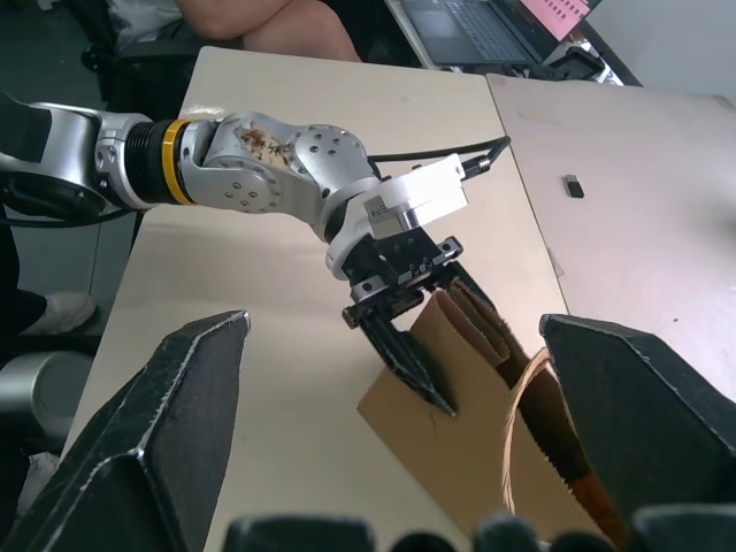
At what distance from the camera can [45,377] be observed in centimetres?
42.6

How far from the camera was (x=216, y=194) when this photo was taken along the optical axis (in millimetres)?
302

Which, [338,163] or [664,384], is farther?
[338,163]

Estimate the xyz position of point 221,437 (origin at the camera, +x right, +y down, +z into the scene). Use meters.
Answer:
(-0.026, 0.029, 0.082)

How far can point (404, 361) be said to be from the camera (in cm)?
23.8

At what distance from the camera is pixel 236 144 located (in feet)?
0.94

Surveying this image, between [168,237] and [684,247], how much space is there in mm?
549

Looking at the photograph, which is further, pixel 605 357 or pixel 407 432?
pixel 407 432

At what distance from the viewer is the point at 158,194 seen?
1.019ft

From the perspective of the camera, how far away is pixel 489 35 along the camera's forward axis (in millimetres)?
1058

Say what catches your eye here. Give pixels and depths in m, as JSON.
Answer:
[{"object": "person", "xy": [269, 22], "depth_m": 0.774}]

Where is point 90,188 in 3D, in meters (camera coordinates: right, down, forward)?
(-0.181, -0.059, 0.299)

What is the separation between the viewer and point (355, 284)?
0.26 metres

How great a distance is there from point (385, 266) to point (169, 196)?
16.6 cm

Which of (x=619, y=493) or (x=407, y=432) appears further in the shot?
(x=407, y=432)

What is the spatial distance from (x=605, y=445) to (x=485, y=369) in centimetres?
13.1

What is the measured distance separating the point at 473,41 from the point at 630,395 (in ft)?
3.63

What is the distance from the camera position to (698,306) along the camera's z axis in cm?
46.1
